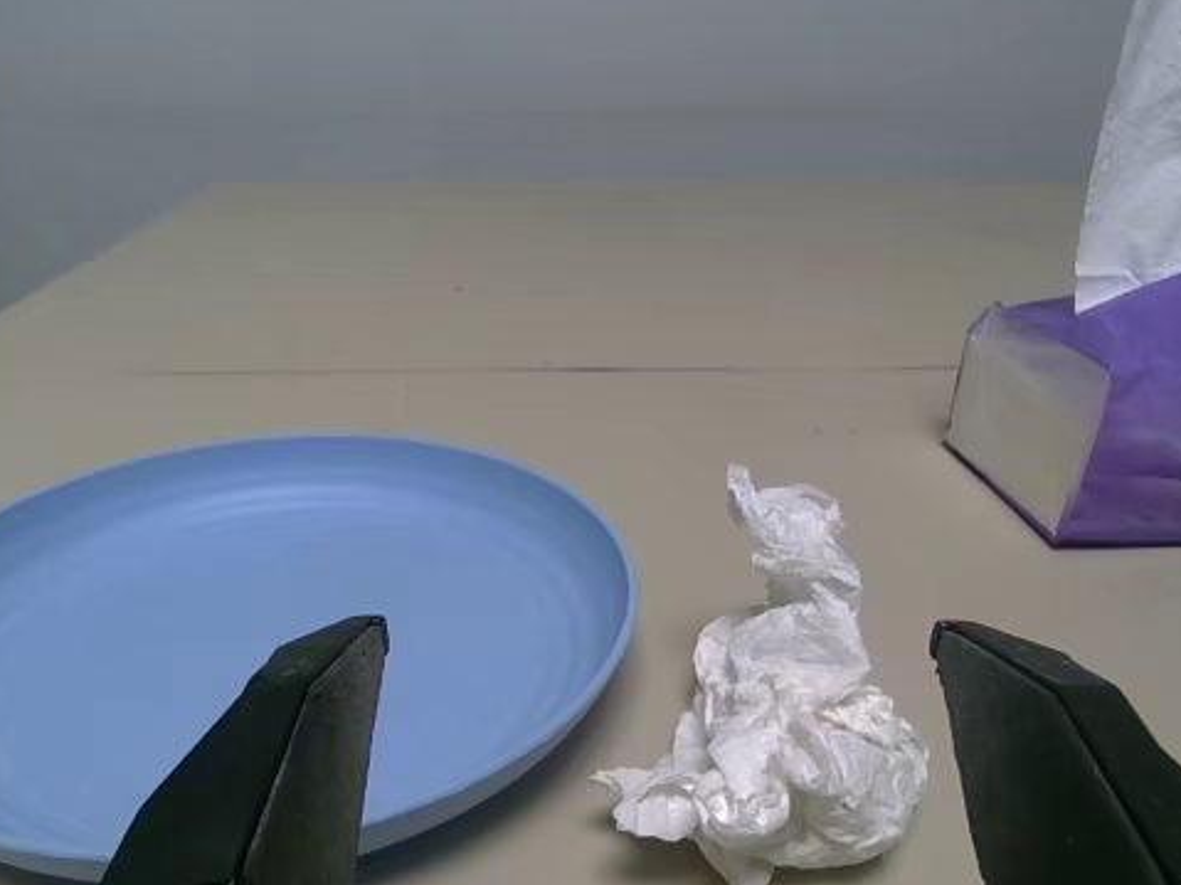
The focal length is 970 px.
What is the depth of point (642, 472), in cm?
37.4
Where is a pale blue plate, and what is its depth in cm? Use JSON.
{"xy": [20, 686], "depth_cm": 23.6}
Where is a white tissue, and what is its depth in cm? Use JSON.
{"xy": [795, 765], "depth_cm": 18.3}
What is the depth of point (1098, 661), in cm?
26.4
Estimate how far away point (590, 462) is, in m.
0.380
